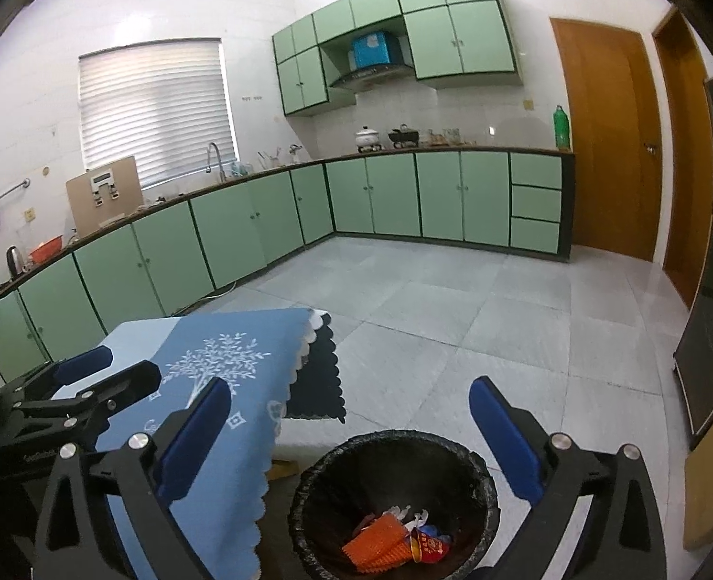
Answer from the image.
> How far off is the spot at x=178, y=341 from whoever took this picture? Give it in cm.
52.0 centimeters.
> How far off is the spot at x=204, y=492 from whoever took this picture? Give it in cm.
23.0 centimeters.
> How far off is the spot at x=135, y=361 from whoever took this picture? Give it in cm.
46.9 centimeters.
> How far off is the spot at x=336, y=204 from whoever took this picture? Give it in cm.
267.8 centimeters.
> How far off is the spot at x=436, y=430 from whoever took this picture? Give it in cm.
80.9 centimeters.
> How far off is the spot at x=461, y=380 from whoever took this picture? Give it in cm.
98.2 centimeters.
